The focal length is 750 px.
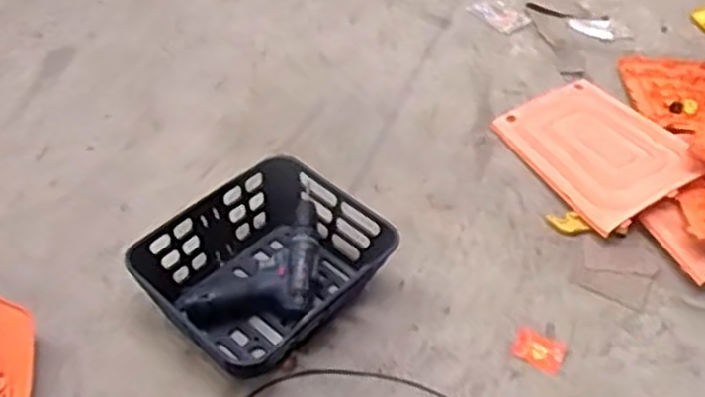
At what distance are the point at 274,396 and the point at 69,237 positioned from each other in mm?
451

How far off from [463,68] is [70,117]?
0.790 meters

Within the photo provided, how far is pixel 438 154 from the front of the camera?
139.8cm

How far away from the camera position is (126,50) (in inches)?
58.30

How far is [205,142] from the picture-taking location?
4.485 feet

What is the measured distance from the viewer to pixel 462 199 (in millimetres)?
1307

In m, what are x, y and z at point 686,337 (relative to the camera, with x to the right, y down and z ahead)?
(0.505, 0.209, 1.139)

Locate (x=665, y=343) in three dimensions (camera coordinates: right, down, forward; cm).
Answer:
(47.1, 21.7, 113.1)

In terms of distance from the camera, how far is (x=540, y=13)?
1.748 metres

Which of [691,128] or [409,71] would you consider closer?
[691,128]

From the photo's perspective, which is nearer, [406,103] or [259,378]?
[259,378]

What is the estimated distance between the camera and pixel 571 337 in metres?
1.129

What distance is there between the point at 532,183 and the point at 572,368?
37.4 centimetres

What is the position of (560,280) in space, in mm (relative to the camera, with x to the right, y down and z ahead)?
(331, 131, 1201)

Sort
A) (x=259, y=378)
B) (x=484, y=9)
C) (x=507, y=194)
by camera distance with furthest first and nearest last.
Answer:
(x=484, y=9) > (x=507, y=194) > (x=259, y=378)

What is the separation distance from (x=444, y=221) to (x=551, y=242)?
7.07 inches

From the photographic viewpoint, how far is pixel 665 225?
1247mm

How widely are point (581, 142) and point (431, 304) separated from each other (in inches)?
18.41

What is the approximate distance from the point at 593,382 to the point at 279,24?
982 millimetres

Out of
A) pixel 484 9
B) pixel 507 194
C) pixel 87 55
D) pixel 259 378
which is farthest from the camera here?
pixel 484 9

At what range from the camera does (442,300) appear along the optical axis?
1150 mm

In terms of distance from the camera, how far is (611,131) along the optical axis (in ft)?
4.536

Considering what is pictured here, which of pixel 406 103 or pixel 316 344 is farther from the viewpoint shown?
pixel 406 103
